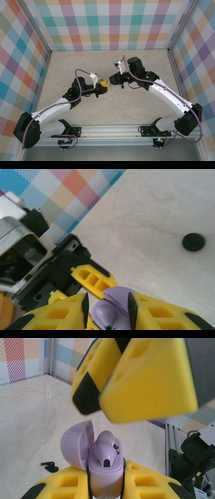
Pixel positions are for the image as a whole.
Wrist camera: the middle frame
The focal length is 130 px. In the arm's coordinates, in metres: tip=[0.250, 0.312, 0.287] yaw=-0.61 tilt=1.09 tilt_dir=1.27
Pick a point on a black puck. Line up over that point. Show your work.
Black puck: pixel (193, 241)
Going straight down, the gripper lands at: (117, 302)
Gap right in the picture ≈ 0.098 m
Gap up in the picture ≈ 0.161 m
Picture right, in the arm's axes = (cos(yaw), sin(yaw)) = (cos(-0.61), sin(-0.61)) = (0.820, -0.573)
Picture up, in the arm's axes = (-sin(yaw), cos(yaw)) = (0.573, 0.820)
Move = gap right * picture right + gap up * picture up = 0.098 * (0.820, -0.573) + 0.161 * (0.573, 0.820) = (0.173, 0.076) m
New position = tip + move = (0.250, 0.312) + (0.173, 0.076) = (0.423, 0.388) m
Length of the move = sqrt(0.173^2 + 0.076^2) = 0.189 m
Lined up before the move (within 0.02 m)? 0.189 >= 0.02, so no
